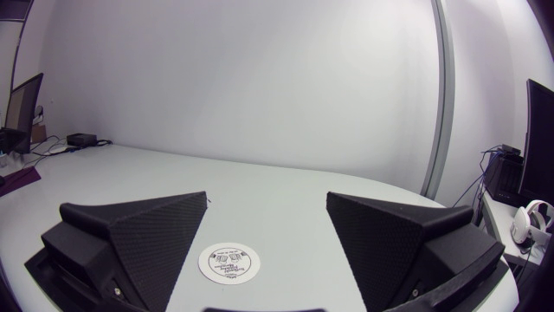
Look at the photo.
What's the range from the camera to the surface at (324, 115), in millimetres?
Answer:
approx. 744 mm
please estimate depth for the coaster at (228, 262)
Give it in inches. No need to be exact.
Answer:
approx. 11 in
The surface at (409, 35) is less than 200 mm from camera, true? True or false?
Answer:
false
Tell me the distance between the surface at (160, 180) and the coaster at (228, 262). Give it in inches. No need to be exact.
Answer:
approx. 16 in
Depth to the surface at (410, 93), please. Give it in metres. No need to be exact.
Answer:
approx. 0.68 m
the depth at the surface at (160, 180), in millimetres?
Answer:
approx. 549 mm
